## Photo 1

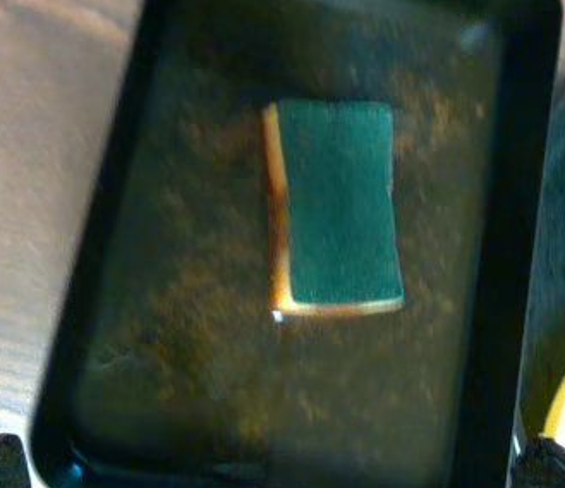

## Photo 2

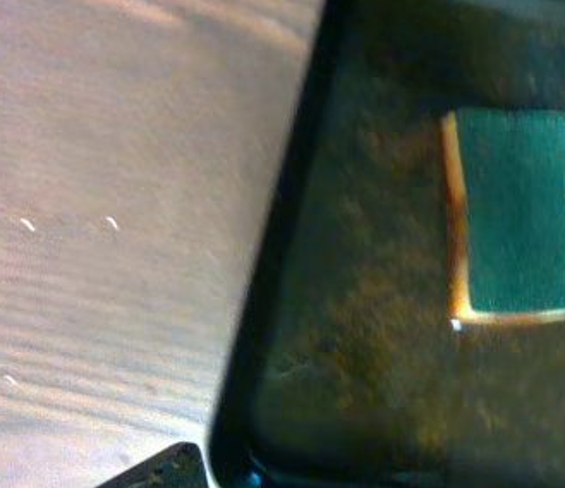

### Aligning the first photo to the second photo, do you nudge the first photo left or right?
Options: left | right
right

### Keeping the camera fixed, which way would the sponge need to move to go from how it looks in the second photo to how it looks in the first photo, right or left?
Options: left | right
left

